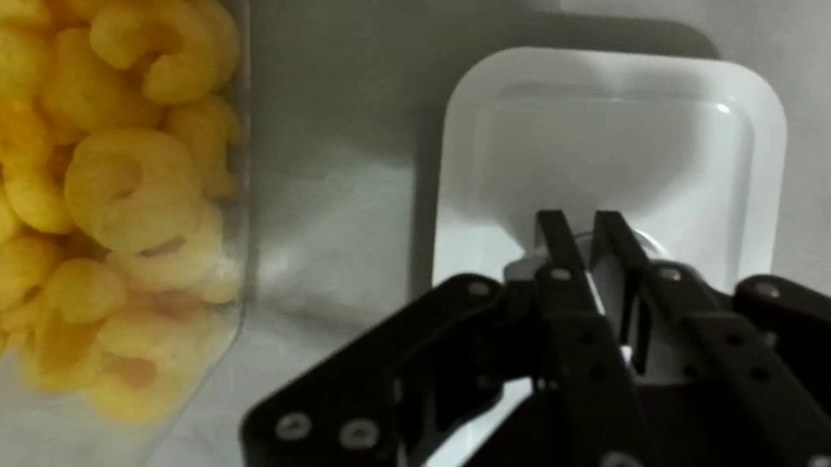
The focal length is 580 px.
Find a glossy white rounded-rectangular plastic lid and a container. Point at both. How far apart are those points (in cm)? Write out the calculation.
Glossy white rounded-rectangular plastic lid: pixel (606, 143), depth ≈ 20.8 cm
Container: pixel (60, 417), depth ≈ 22.5 cm
Difference across the image ≈ 23.3 cm
Depth difference = 22.5 - 20.8 = 1.7 cm
Straight-line distance = √(difference across the image² + depth difference²) = √(23.3² + 1.7²) = 23.4 cm
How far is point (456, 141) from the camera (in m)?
0.203
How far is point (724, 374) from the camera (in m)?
0.089
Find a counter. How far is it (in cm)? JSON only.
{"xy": [338, 134], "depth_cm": 20.7}
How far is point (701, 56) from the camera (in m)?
0.204
